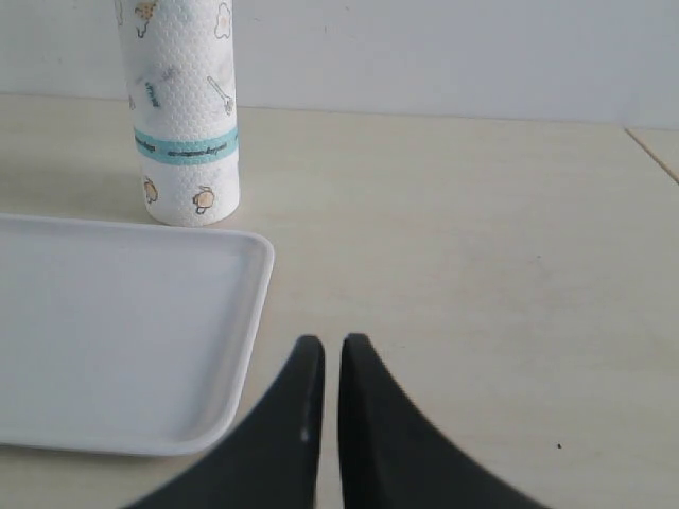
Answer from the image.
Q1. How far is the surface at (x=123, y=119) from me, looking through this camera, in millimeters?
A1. 625 millimeters

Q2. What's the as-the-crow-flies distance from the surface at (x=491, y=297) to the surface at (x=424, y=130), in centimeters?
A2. 29.7 centimeters

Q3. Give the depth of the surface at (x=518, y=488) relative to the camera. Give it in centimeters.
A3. 27.2 centimeters

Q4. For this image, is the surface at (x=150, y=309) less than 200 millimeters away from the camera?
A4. No

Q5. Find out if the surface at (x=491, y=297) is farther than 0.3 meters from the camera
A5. Yes

